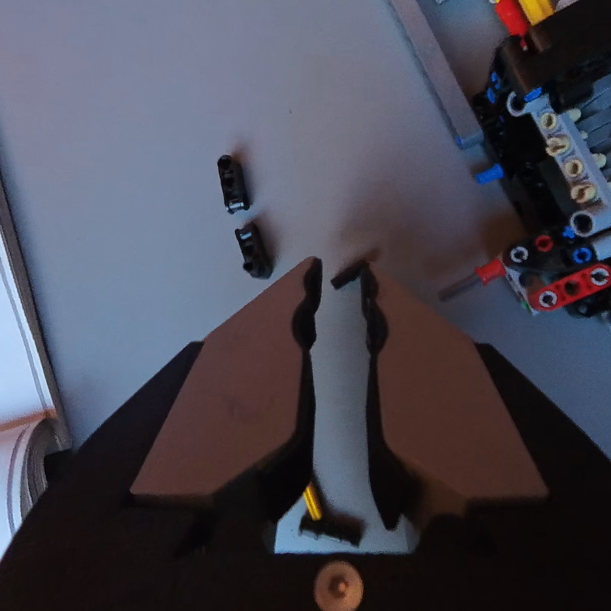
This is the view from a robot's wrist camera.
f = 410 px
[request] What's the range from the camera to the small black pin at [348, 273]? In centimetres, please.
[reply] 15.9cm
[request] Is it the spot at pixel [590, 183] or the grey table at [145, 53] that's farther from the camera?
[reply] The grey table at [145, 53]
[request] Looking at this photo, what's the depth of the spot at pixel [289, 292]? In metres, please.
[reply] 0.114m
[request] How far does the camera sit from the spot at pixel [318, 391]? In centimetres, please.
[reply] 16.6cm
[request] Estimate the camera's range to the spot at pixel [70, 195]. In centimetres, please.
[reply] 20.2cm
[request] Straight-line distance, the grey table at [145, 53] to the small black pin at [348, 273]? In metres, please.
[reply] 0.140m
